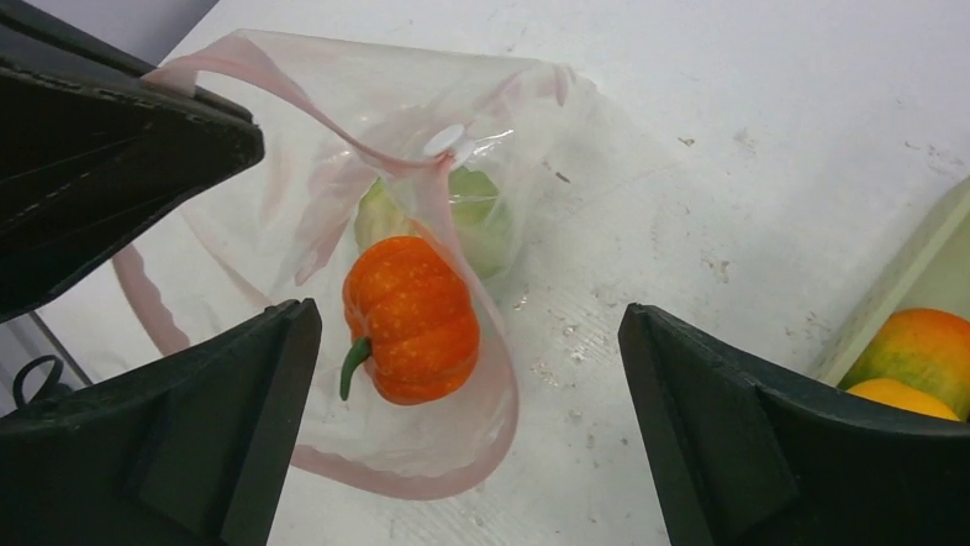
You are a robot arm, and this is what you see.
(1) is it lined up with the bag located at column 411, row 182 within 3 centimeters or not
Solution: Yep.
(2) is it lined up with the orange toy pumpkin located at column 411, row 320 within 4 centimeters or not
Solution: Nope.
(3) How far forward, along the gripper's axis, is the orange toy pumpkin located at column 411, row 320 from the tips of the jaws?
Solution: 1.9 inches.
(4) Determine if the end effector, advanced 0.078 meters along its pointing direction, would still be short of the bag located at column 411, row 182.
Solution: Nope.
